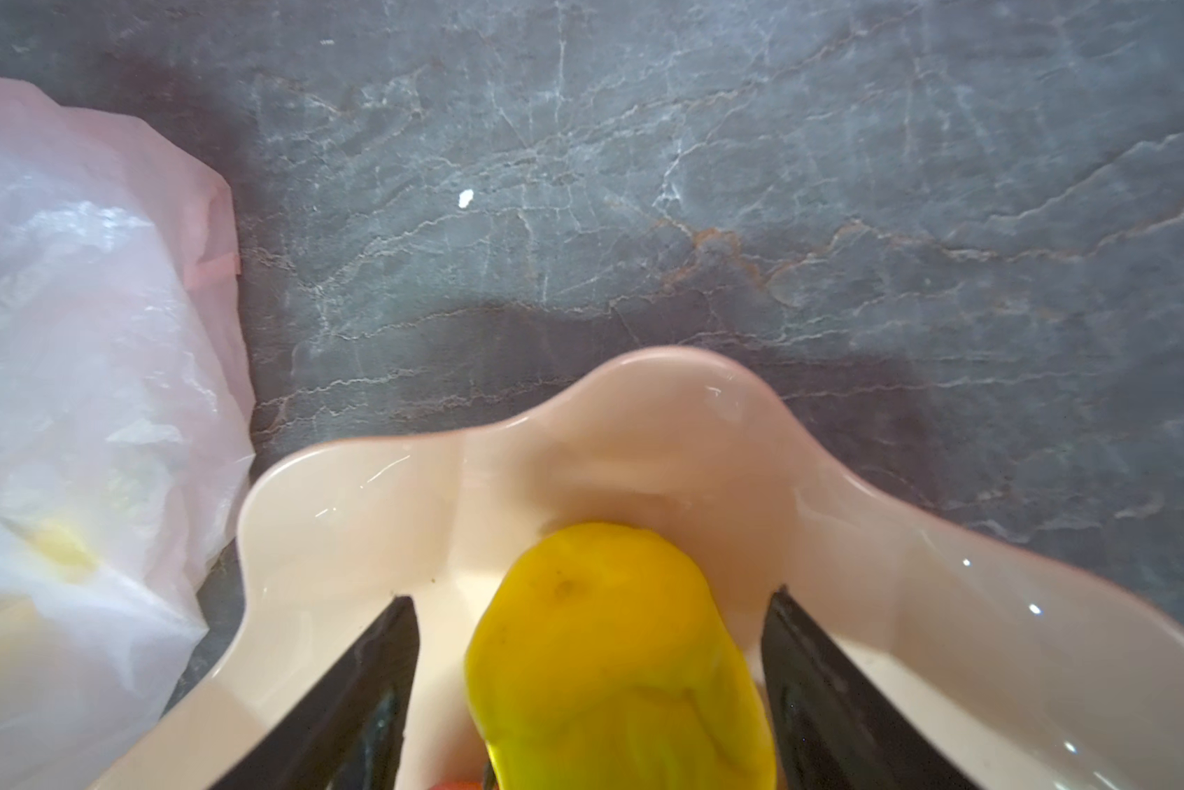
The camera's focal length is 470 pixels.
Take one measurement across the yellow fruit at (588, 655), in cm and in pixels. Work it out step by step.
Real size ≈ 5.8 cm
Endpoints: (466, 655), (743, 655)
Size in the image = 743 − 466 = 277 px
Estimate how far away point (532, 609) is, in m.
0.10
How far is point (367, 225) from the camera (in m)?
0.19
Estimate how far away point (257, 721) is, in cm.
12.3
